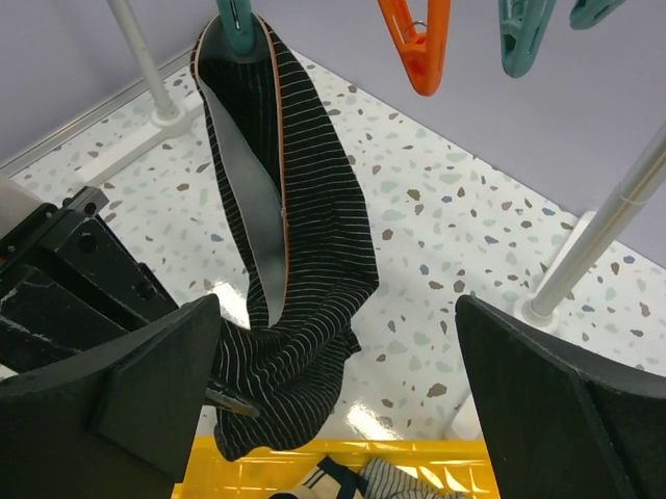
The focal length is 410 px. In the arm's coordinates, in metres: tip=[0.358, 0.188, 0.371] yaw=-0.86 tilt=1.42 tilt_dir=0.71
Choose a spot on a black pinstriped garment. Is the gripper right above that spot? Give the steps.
Black pinstriped garment: pixel (285, 364)
Spot straight below the gripper: (343, 435)
Error right in the image ≈ -0.030 m
Error up in the image ≈ 0.002 m
Image right, in the arm's axes = (cos(yaw), sin(yaw)) = (cos(-0.86), sin(-0.86)) = (0.652, -0.758)
Image up, in the arm's axes = (-sin(yaw), cos(yaw)) = (0.758, 0.652)
Move = error right * image right + error up * image up = -0.030 * (0.652, -0.758) + 0.002 * (0.758, 0.652) = (-0.018, 0.024) m
New position = tip + move = (0.358, 0.188) + (-0.018, 0.024) = (0.340, 0.212) m
Distance to move = sqrt((-0.018)^2 + 0.024^2) = 0.030 m
Lined up (within 0.02 m)? 0.030 >= 0.02, so no
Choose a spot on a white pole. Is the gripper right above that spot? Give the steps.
White pole: pixel (646, 176)
Spot straight below the gripper: (343, 435)
Error right in the image ≈ 0.208 m
Error up in the image ≈ 0.125 m
Image right, in the arm's axes = (cos(yaw), sin(yaw)) = (cos(-0.86), sin(-0.86)) = (0.652, -0.758)
Image up, in the arm's axes = (-sin(yaw), cos(yaw)) = (0.758, 0.652)
Move = error right * image right + error up * image up = 0.208 * (0.652, -0.758) + 0.125 * (0.758, 0.652) = (0.230, -0.076) m
New position = tip + move = (0.358, 0.188) + (0.230, -0.076) = (0.588, 0.112) m
Distance to move = sqrt(0.230^2 + (-0.076)^2) = 0.242 m
Lined up (within 0.02 m)? 0.242 >= 0.02, so no
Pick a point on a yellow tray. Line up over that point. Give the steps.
Yellow tray: pixel (456, 467)
Spot straight below the gripper: (343, 435)
Error right in the image ≈ 0.121 m
Error up in the image ≈ -0.033 m
Image right, in the arm's axes = (cos(yaw), sin(yaw)) = (cos(-0.86), sin(-0.86)) = (0.652, -0.758)
Image up, in the arm's axes = (-sin(yaw), cos(yaw)) = (0.758, 0.652)
Move = error right * image right + error up * image up = 0.121 * (0.652, -0.758) + (-0.033) * (0.758, 0.652) = (0.054, -0.113) m
New position = tip + move = (0.358, 0.188) + (0.054, -0.113) = (0.412, 0.075) m
Distance to move = sqrt(0.054^2 + (-0.113)^2) = 0.125 m
Lined up before the move (within 0.02 m)? 0.125 >= 0.02, so no
